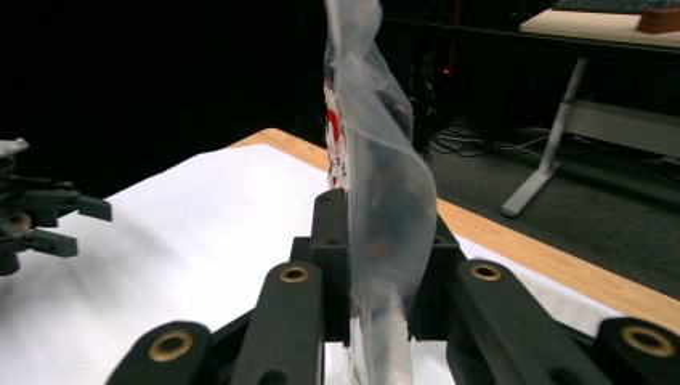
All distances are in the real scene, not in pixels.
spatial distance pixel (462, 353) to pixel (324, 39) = 157.9 cm.
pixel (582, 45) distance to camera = 85.1 cm.
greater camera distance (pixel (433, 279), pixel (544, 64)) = Pixel (544, 64).
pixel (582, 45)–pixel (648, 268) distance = 84.9 cm.
